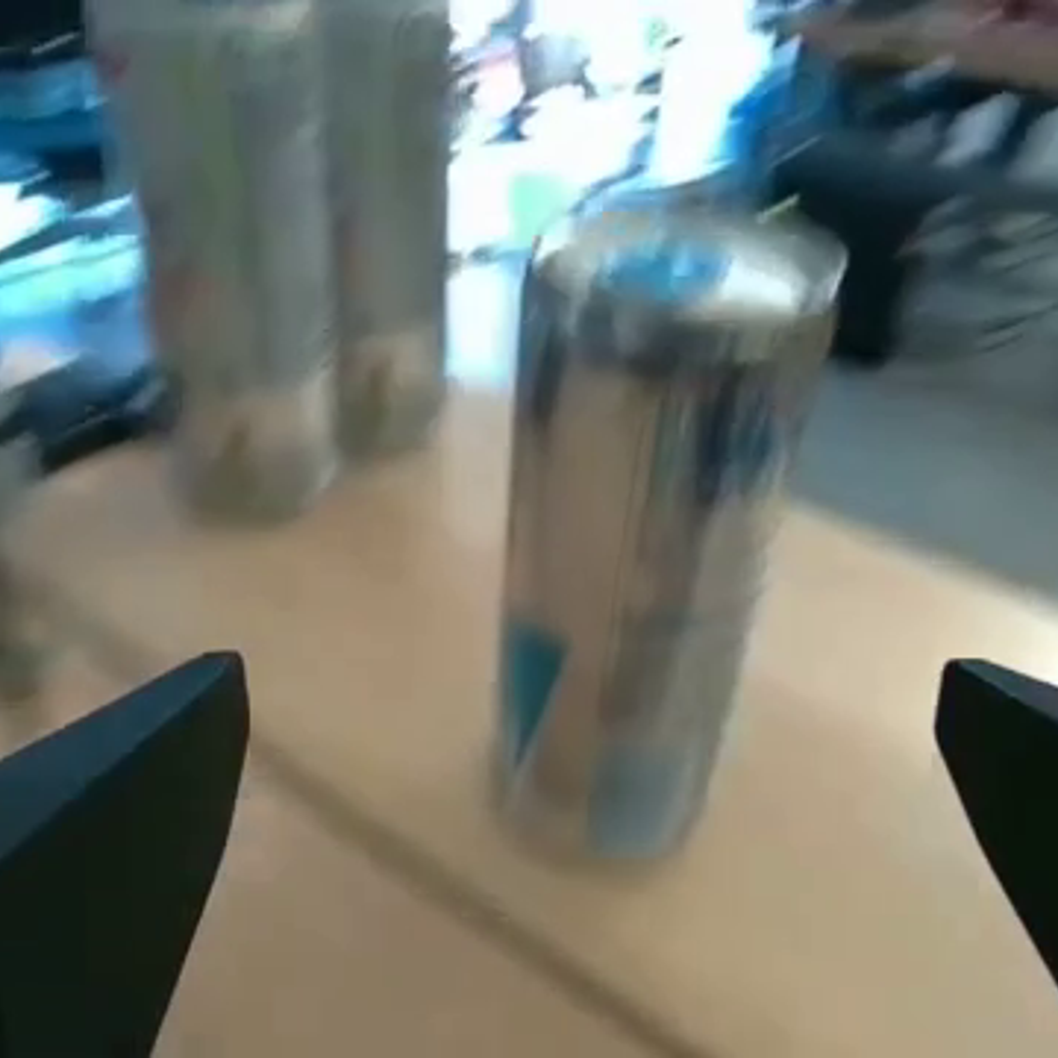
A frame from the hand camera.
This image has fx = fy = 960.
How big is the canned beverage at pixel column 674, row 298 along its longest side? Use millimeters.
My estimate is 133 millimeters.
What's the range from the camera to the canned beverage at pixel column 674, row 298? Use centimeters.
It's 14.4 centimeters away.
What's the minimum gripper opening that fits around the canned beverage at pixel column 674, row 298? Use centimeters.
Best guess: 4.6 centimeters.
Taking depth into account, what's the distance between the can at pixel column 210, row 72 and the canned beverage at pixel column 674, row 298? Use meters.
My estimate is 0.154 meters.
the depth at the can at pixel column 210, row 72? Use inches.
9.1 inches.
